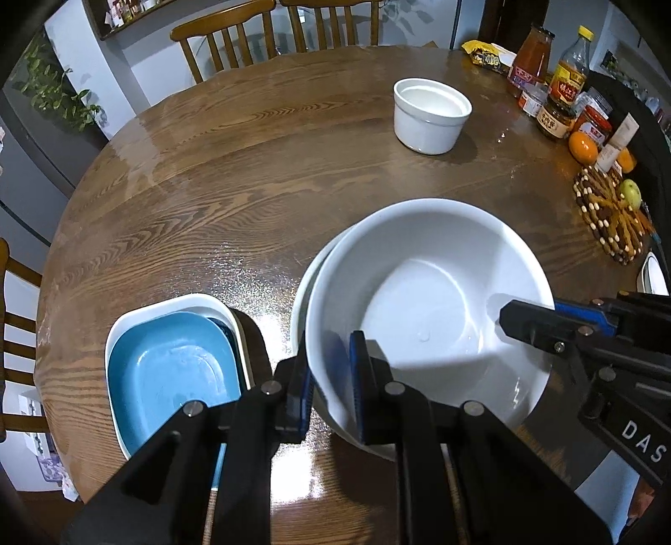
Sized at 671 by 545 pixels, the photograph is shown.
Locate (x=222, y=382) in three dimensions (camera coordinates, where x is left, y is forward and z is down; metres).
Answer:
(0.082, 0.158, 0.077)

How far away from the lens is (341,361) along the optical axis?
11.1 cm

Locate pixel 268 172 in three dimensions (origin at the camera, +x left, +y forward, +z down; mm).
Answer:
(72, 248, -107)

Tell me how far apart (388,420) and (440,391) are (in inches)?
2.81

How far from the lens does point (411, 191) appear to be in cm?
23.0

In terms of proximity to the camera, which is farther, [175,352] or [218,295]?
[218,295]

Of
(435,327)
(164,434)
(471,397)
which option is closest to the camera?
(164,434)

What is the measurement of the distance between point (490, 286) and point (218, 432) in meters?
0.142

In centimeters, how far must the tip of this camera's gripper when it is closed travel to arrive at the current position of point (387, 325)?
2.9

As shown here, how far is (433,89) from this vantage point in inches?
8.80

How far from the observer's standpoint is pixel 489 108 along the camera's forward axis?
0.985ft

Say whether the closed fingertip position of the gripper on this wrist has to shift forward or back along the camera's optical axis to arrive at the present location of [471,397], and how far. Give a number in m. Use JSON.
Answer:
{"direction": "back", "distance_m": 0.020}

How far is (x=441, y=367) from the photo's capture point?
0.421 feet

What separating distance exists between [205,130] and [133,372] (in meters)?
0.325

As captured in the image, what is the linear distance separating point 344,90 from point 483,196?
25.5 cm

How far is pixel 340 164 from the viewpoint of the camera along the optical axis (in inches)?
9.69

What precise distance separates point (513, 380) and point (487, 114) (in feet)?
1.280

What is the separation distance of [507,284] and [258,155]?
270mm

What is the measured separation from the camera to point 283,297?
195mm

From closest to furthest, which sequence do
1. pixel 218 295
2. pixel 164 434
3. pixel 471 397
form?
pixel 164 434, pixel 471 397, pixel 218 295

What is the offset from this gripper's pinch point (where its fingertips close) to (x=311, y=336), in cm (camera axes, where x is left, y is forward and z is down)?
(0.9, -3.5, -1.2)

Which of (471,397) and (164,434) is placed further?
(471,397)

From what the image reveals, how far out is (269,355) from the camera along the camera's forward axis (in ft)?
0.582

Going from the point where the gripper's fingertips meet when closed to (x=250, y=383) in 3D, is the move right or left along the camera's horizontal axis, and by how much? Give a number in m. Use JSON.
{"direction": "left", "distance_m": 0.055}

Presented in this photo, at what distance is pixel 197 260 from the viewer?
0.692ft

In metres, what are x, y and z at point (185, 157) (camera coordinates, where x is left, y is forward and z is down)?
(0.203, 0.274, -0.157)

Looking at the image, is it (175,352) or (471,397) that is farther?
(175,352)
